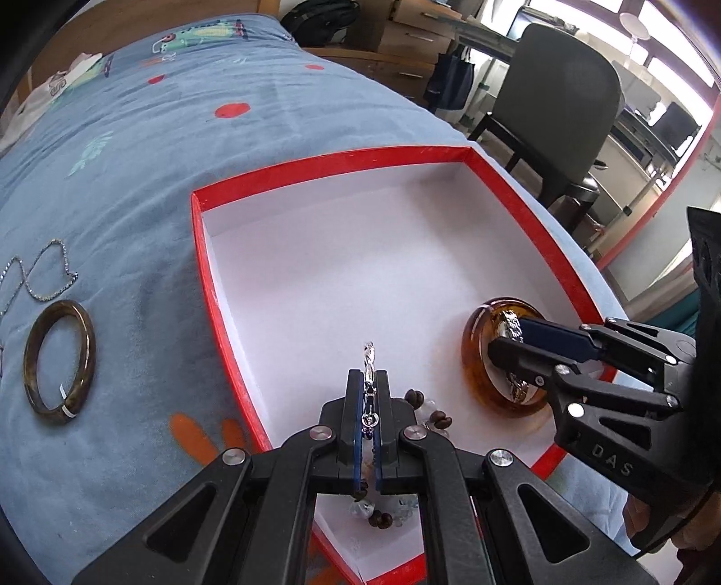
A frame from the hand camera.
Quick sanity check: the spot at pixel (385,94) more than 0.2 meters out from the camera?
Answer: yes
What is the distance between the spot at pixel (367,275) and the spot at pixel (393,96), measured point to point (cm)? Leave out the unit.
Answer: 38.1
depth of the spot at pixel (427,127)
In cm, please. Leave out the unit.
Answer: 29.0
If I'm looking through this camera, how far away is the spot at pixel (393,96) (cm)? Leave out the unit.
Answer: 35.4
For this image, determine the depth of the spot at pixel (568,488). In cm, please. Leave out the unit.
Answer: 10.8
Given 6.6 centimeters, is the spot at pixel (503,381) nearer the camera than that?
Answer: no
